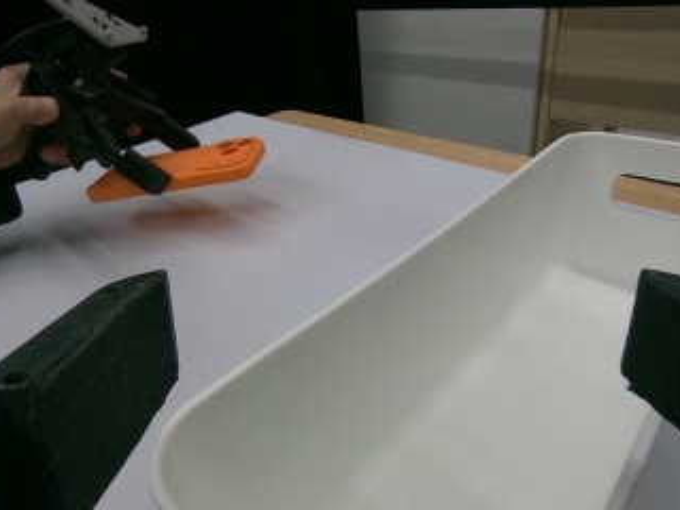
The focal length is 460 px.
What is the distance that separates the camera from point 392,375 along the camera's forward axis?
0.196m

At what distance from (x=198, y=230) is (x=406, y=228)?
7.35 inches

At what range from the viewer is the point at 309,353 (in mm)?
153

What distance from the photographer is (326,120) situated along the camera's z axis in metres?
0.719

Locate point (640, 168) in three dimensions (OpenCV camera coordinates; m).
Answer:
(0.164, -0.047, 0.245)

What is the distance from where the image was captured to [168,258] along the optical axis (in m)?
0.385

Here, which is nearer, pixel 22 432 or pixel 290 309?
pixel 22 432

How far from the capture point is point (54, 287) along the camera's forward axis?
36.9 cm

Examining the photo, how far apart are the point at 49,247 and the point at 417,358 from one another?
0.375 m

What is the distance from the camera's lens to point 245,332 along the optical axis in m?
0.295

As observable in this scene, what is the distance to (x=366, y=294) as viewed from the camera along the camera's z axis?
0.165m

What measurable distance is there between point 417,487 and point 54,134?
0.355m

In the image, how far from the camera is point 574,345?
247mm

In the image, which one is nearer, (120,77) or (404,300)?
(404,300)

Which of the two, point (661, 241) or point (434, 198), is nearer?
point (661, 241)

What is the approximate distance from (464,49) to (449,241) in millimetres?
1465

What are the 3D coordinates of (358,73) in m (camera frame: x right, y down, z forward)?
(0.070, -0.685, 1.735)

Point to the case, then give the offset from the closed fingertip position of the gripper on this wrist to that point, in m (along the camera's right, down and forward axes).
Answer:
[194,164], offset (-0.136, -0.084, 0.286)
